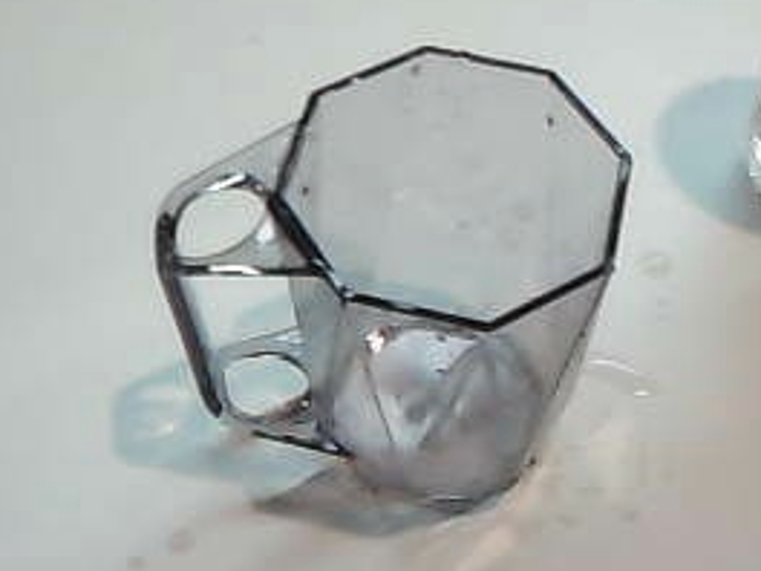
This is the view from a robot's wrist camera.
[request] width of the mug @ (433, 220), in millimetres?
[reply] roughly 95 millimetres
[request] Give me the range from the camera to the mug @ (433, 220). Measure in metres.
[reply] Depth: 0.353 metres.
